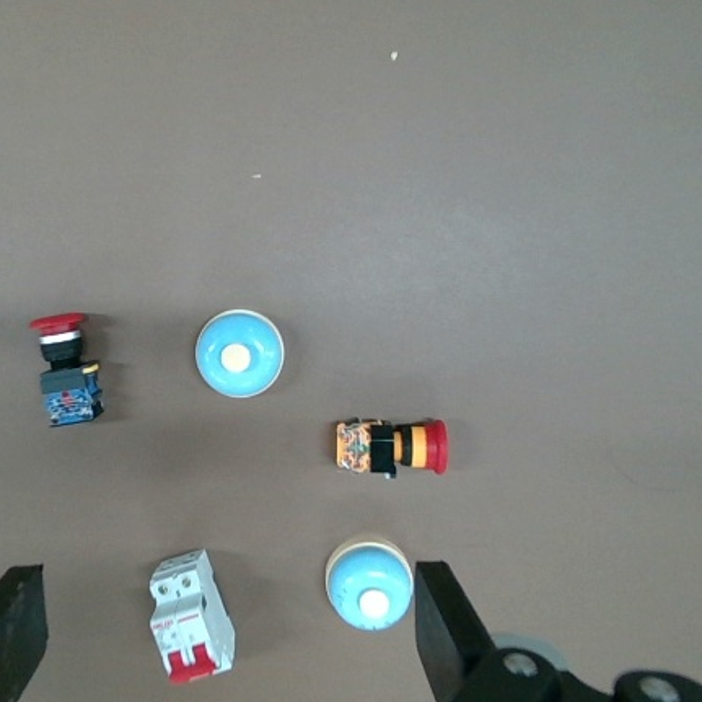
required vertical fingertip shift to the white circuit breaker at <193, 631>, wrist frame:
down 6 in
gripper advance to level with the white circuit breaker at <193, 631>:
9 in
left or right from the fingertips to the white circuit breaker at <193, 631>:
left
